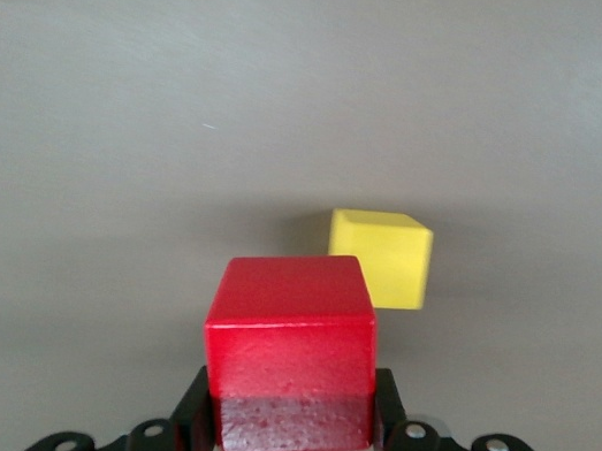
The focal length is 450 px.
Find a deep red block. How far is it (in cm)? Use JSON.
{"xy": [290, 343], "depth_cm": 13.0}
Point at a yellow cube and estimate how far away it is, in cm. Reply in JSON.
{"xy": [380, 258], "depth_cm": 25.5}
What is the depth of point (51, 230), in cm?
28.0
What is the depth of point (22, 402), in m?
0.304
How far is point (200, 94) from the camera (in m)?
0.271
